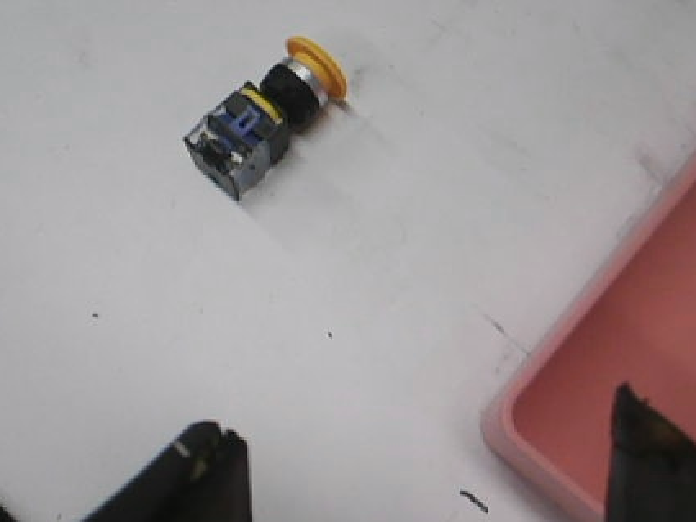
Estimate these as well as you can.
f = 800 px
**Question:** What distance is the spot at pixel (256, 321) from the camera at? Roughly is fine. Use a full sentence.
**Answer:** The z-distance from the camera to the spot at pixel (256, 321) is 15 inches.

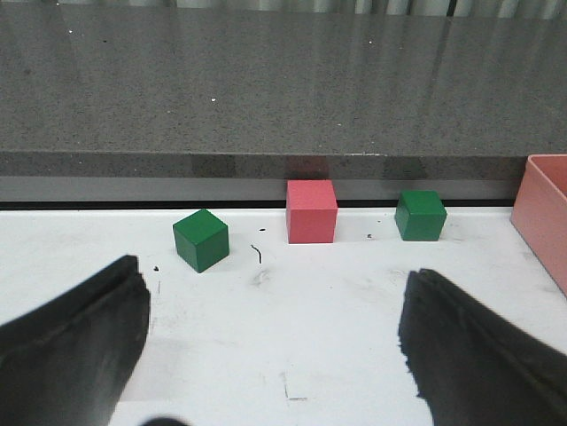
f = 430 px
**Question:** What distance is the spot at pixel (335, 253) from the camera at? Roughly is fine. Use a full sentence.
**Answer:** The z-distance from the camera to the spot at pixel (335, 253) is 22 inches.

